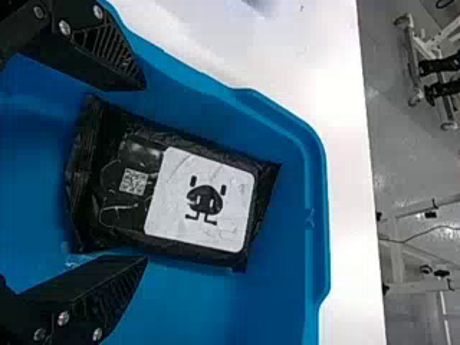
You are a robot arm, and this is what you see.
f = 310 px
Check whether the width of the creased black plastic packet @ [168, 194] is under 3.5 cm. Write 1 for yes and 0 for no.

0

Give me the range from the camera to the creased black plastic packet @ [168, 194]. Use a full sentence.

The scene depth at the creased black plastic packet @ [168, 194] is 19.1 cm.

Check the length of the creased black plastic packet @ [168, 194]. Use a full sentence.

A ruler laid along the creased black plastic packet @ [168, 194] would read about 12.4 cm.

